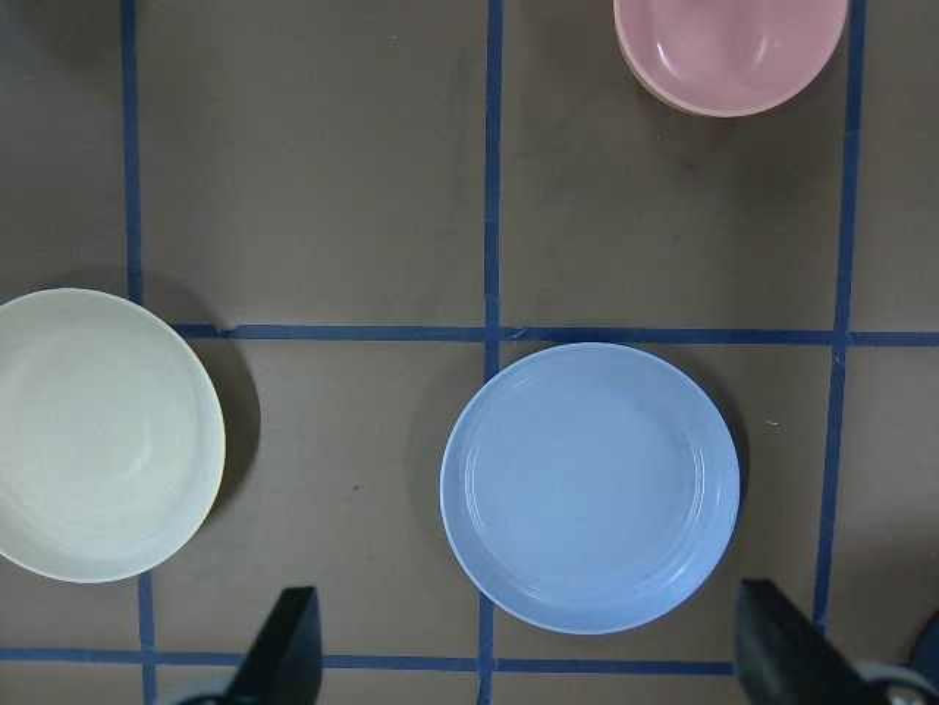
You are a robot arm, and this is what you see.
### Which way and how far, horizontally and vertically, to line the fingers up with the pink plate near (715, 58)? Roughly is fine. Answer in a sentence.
To aim the arm at the pink plate, jog it 6 inches right and 9 inches up.

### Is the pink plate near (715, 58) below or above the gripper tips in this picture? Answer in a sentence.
In the picture, the pink plate near (715, 58) is above the gripper tips.

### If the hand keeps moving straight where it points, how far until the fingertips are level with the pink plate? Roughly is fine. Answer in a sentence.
Along the tool axis, the pink plate sits beyond the tool tip by 12 inches.

